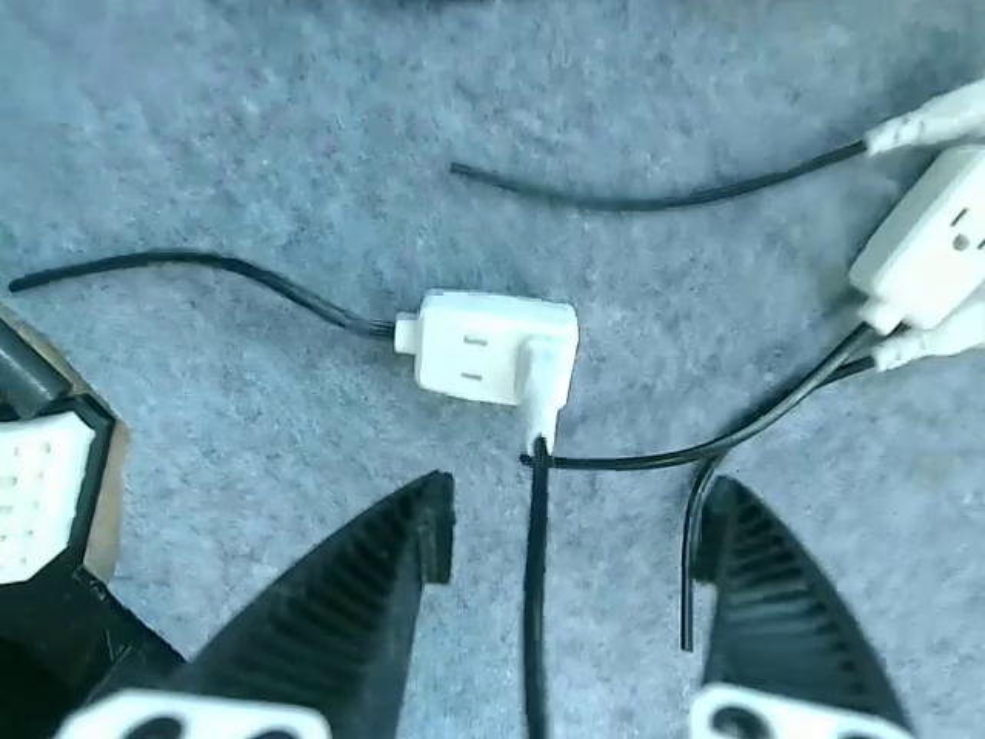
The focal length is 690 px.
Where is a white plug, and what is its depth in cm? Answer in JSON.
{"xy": [484, 347], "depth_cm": 20.7}
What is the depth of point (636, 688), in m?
0.266
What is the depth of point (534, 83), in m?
0.207
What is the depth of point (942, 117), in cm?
19.9
